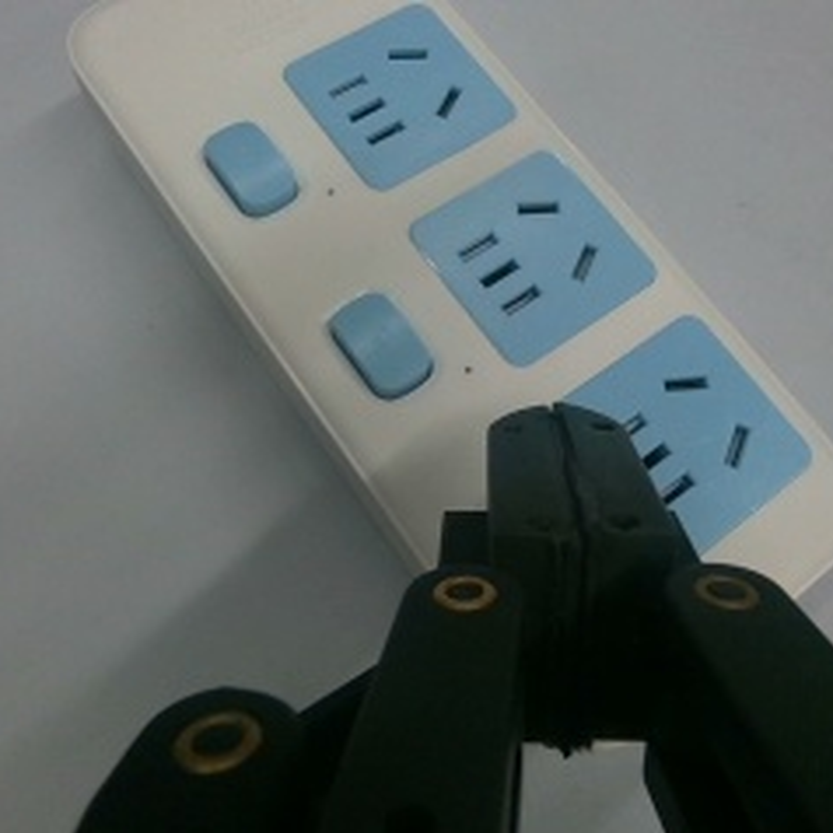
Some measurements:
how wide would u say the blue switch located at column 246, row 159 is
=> 11 mm
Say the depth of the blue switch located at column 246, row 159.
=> 138 mm
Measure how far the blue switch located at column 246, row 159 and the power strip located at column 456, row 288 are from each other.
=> 45 mm
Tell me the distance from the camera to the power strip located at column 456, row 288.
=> 137 mm
